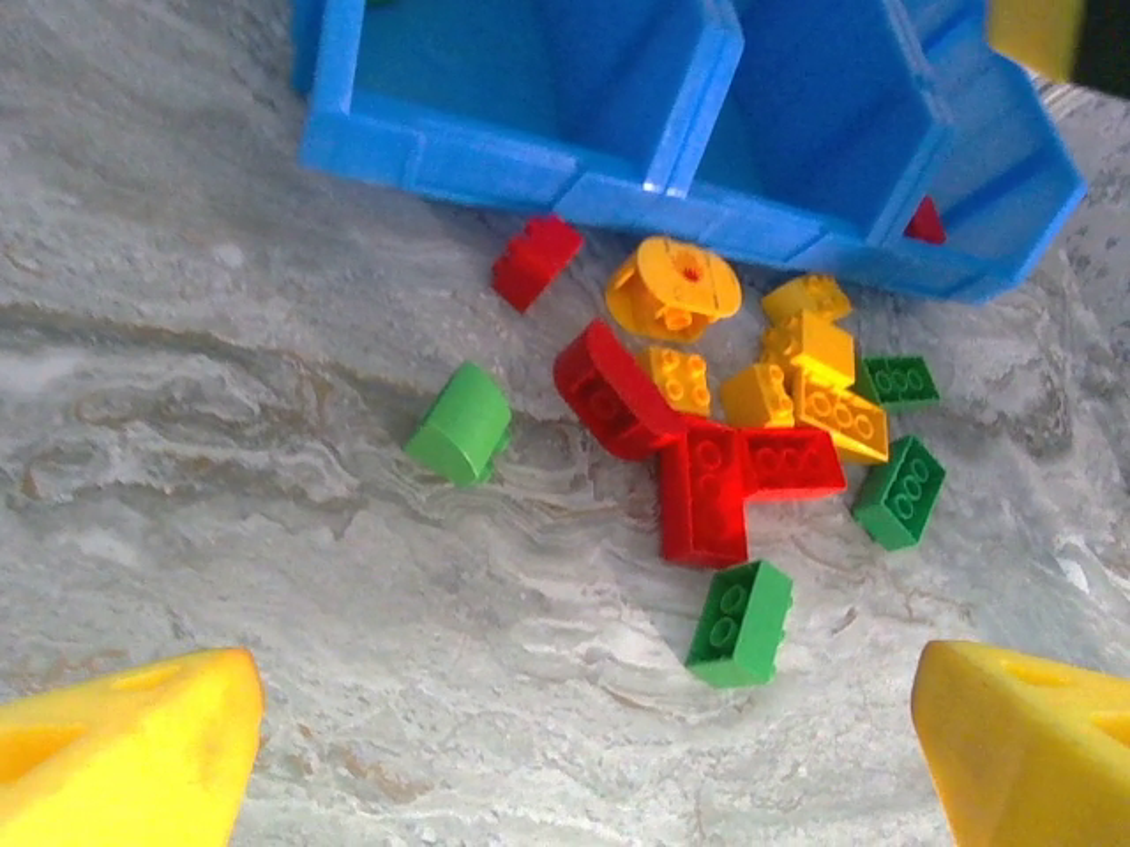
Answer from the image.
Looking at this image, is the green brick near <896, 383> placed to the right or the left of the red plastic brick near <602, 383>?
right
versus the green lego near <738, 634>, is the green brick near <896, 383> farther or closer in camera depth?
farther
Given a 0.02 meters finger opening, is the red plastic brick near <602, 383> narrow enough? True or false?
false
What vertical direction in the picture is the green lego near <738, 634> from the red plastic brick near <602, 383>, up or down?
down
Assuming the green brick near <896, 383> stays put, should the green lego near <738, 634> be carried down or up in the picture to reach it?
up
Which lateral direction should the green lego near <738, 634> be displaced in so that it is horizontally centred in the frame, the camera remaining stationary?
left
